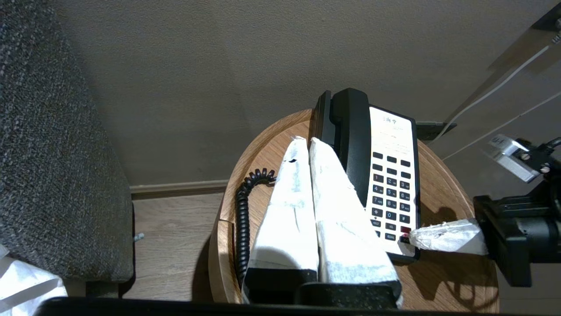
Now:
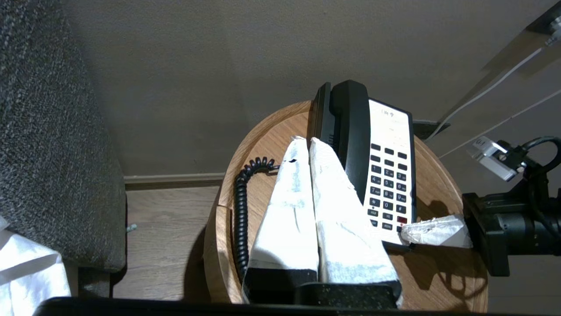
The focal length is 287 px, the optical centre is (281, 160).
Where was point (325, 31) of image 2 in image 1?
[324, 39]
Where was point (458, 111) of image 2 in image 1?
[464, 111]
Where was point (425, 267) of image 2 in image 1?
[432, 277]
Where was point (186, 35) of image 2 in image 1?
[185, 48]
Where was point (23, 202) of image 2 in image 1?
[23, 227]
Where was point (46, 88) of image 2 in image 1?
[45, 111]
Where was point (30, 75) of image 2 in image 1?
[28, 100]
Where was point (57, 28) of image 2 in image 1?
[56, 50]
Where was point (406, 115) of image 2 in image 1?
[408, 121]
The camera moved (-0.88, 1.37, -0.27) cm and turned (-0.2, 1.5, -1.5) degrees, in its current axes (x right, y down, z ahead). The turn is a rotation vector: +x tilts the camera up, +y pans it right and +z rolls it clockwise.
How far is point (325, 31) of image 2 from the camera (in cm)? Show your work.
In image 1: (324, 39)
Lens distortion: small
Corrected for the turn = (324, 39) rotated by (0.2, -1.5, 1.5) degrees = (320, 39)
Disparity in y = 39 - 31 = 8 px, too small to triangulate
Depth ~ 44.3 cm
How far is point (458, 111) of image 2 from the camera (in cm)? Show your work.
In image 1: (464, 111)
Lens distortion: small
Corrected for the turn = (464, 111) rotated by (0.2, -1.5, 1.5) degrees = (455, 115)
Disparity in y = 115 - 111 = 4 px, too small to triangulate
Depth ~ 78.9 cm
